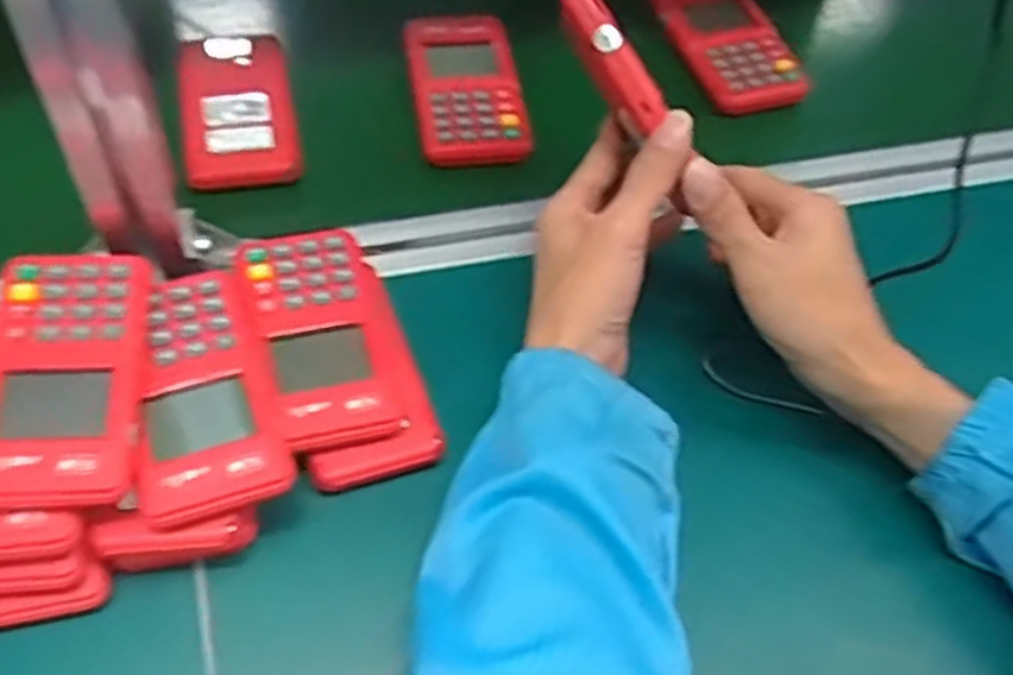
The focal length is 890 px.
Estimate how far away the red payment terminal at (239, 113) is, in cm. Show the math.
Edges: (239, 36), (239, 189)
Real size ≈ 9.8 cm
Size in the image = 189 - 36 = 153 px
Distance = focal length * real size / size in the image = 890 * 9.8 / 153 = 57.0 cm
